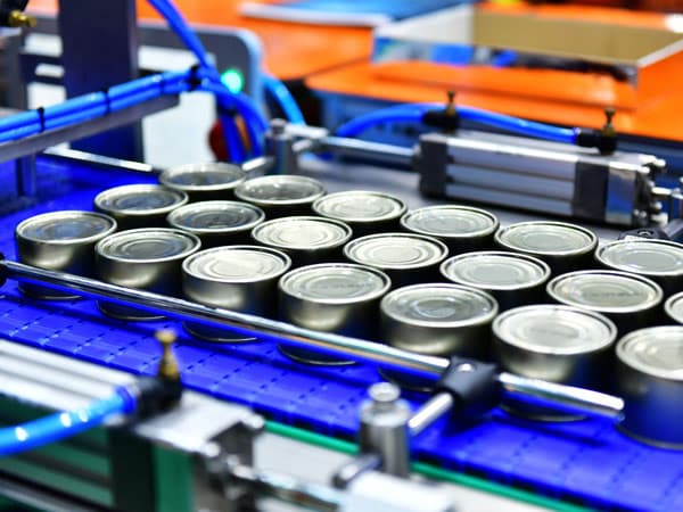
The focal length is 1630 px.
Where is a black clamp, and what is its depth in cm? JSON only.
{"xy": [471, 386], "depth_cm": 107.0}
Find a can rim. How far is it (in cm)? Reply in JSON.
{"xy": [554, 349], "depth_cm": 110.4}
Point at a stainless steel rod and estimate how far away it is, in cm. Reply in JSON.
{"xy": [430, 412], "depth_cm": 104.5}
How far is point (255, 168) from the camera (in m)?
1.550
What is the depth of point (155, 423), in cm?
102.0
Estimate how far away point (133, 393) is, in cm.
102.4
